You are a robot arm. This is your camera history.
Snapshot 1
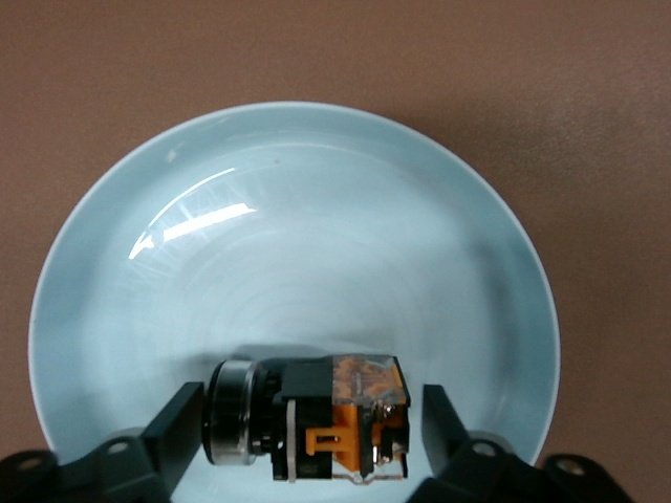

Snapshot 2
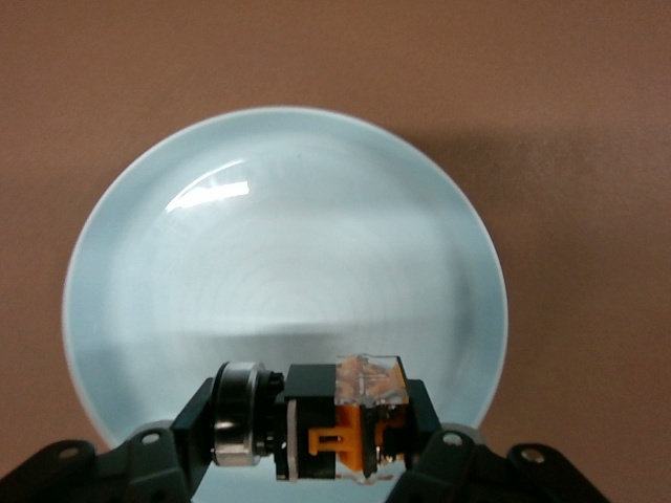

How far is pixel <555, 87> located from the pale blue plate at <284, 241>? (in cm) 13.4 centimeters
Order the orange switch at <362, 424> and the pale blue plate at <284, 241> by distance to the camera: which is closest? the orange switch
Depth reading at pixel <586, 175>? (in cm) 18.0 centimeters
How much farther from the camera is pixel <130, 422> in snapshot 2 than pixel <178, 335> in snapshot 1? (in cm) 2.7 centimeters
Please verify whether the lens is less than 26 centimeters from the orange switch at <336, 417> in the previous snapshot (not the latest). yes
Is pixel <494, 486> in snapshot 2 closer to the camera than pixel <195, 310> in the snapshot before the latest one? yes
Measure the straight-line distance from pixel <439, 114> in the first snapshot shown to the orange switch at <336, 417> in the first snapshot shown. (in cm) 11.0 centimeters
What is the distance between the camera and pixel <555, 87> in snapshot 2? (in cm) 17.3 centimeters
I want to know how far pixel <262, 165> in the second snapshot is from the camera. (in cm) 16.8 centimeters
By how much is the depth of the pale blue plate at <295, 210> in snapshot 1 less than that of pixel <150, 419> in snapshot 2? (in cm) 4.0 centimeters
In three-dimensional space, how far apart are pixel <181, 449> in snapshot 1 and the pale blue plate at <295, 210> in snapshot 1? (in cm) 8.8 centimeters
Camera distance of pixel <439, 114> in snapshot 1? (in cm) 14.7 centimeters
